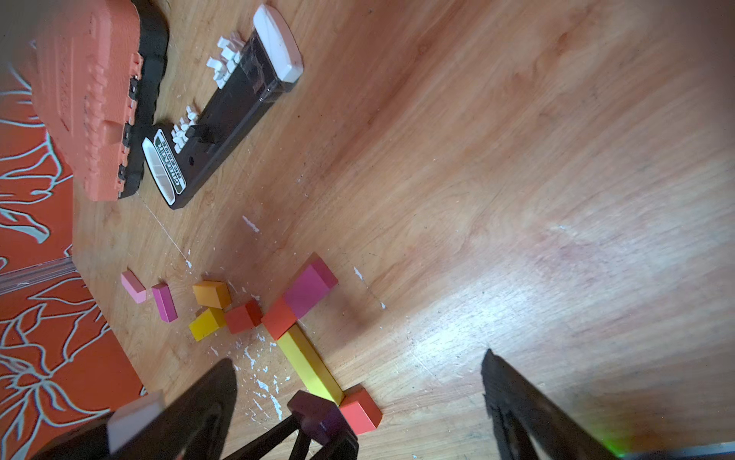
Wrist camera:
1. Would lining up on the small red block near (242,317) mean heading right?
No
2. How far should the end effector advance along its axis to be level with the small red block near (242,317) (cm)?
Looks like 17.6 cm.
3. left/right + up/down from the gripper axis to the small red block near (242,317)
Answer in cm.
Shift 14.9 cm left and 15.2 cm down.
